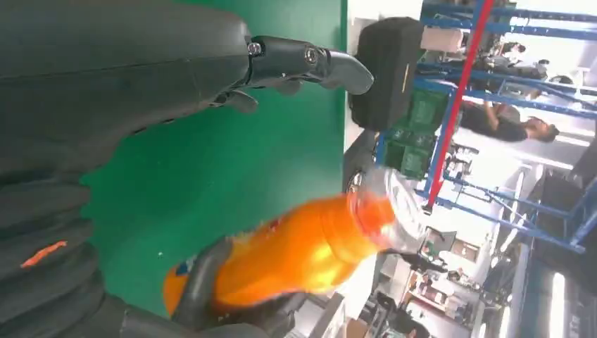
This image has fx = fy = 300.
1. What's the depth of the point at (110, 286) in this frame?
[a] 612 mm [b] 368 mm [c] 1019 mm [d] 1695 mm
b
